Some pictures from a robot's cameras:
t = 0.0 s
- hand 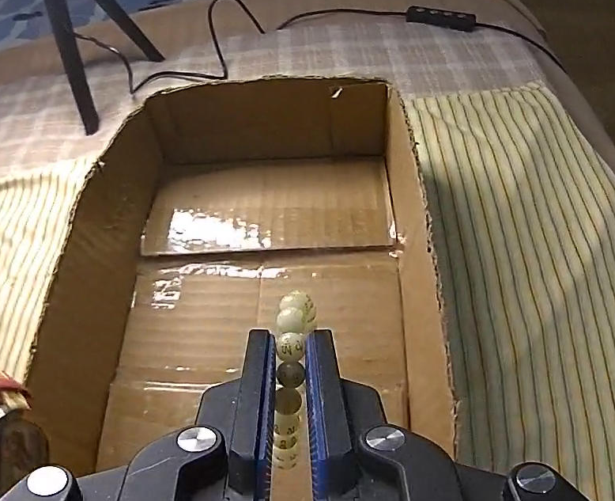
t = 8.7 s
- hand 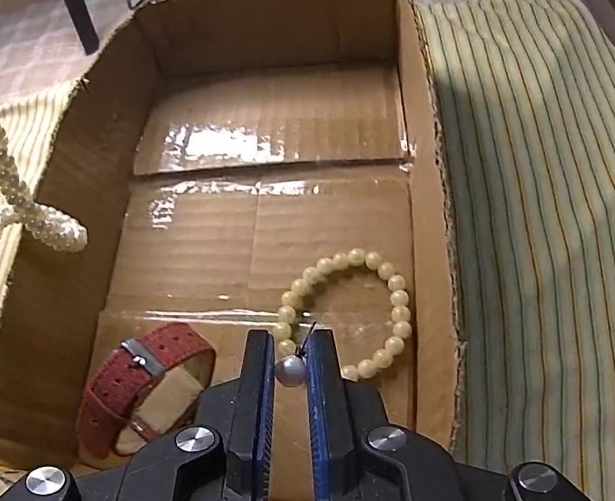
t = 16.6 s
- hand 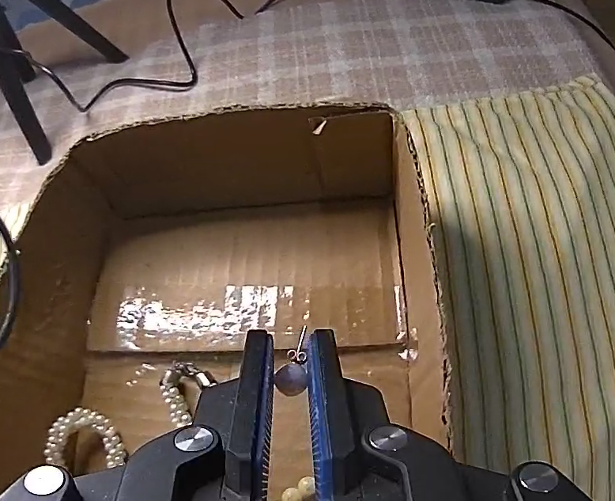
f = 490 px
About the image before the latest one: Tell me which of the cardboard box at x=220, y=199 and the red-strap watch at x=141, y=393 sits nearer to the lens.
the red-strap watch
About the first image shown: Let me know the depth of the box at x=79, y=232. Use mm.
approximately 238 mm
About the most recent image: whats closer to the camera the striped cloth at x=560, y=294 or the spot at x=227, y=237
the striped cloth at x=560, y=294
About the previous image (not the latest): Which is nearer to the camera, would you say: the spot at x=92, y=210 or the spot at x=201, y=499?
the spot at x=201, y=499
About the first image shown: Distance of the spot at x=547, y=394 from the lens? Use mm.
approximately 219 mm
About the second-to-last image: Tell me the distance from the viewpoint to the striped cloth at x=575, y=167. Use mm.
approximately 227 mm
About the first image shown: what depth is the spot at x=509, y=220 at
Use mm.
approximately 279 mm
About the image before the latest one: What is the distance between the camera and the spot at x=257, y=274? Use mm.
approximately 229 mm
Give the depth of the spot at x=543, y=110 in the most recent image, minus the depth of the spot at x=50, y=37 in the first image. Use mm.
-268 mm
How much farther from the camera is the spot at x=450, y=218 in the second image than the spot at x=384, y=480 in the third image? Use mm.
85 mm
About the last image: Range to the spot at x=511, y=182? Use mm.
approximately 230 mm
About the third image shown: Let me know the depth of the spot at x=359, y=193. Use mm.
approximately 233 mm
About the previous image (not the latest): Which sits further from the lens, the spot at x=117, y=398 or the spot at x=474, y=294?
the spot at x=474, y=294
